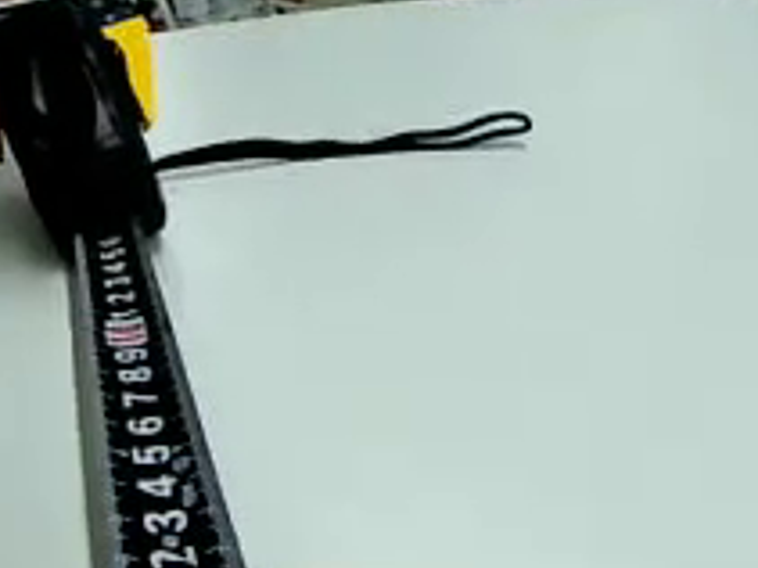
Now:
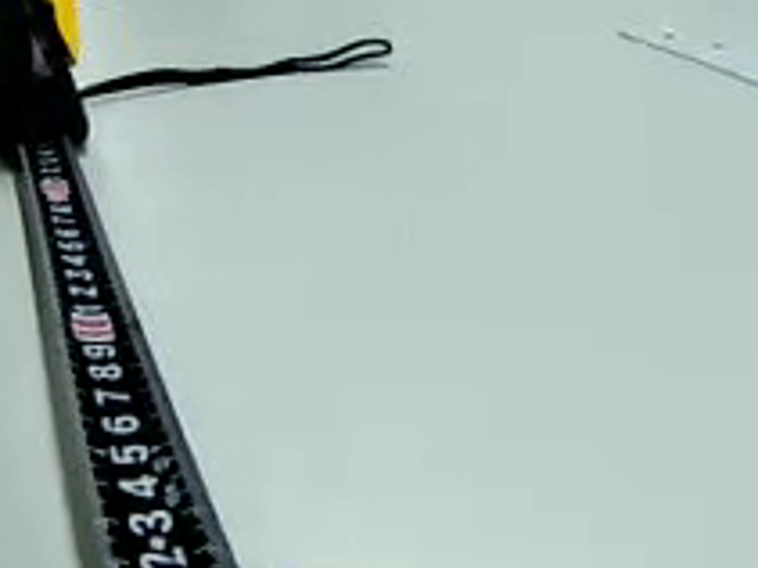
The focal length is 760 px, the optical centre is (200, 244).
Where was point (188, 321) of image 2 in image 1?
[292, 536]
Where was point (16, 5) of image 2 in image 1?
[76, 53]
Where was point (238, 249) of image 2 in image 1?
[361, 414]
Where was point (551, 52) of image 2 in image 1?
[702, 129]
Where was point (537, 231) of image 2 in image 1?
[743, 398]
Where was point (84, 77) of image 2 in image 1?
[158, 133]
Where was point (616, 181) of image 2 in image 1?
out of view
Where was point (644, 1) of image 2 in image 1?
out of view
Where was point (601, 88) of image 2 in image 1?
out of view
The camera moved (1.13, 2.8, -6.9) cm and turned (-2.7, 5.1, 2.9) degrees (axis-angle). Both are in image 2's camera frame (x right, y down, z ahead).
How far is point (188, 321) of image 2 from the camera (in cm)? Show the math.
Same point in image 1: (292, 536)
Lens distortion: too large to triangulate
Depth ≈ 21.3 cm
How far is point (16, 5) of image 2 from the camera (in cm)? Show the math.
Same point in image 1: (76, 53)
Lens distortion: too large to triangulate
Depth ≈ 32.6 cm
